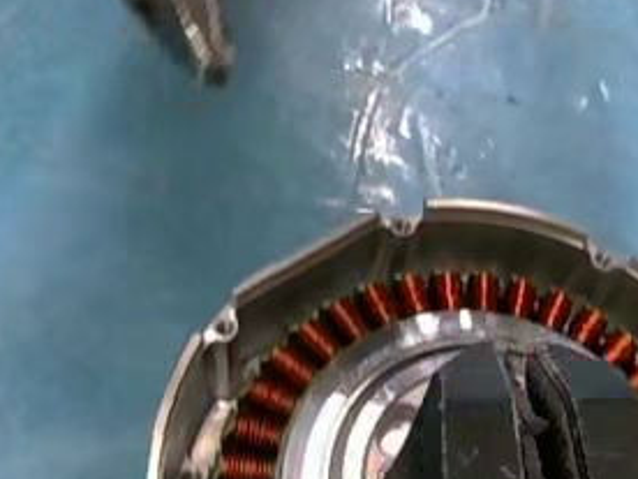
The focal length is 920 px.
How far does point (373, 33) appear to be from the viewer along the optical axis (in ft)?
0.765

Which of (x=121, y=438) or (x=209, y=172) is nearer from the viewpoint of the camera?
(x=121, y=438)

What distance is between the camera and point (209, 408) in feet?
0.443

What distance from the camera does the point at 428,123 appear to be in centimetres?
21.7

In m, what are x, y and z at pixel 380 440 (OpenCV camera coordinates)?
(0.009, 0.029, 0.131)

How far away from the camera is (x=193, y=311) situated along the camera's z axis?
17.8cm

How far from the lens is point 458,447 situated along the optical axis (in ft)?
0.238

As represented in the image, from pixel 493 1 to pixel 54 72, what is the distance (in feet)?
0.381

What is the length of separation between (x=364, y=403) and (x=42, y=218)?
0.284 ft

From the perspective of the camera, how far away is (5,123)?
0.201 meters

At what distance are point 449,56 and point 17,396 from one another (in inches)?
5.22

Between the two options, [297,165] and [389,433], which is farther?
[297,165]

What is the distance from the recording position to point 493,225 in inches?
5.86

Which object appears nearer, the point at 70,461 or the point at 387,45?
the point at 70,461

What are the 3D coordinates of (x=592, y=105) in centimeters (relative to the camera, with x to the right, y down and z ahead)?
(7.1, -3.5, 23.0)

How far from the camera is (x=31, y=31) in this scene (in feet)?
0.720

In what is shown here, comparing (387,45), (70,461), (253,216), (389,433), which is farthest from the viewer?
(387,45)

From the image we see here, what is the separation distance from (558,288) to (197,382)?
0.204ft

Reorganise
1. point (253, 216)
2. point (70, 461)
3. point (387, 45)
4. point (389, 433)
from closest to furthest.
point (389, 433) → point (70, 461) → point (253, 216) → point (387, 45)

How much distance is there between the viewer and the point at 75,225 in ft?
0.615

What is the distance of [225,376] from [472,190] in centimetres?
9.1

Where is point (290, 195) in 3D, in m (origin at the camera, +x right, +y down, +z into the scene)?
(-0.006, -0.009, 0.198)

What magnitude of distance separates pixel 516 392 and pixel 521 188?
0.133 metres
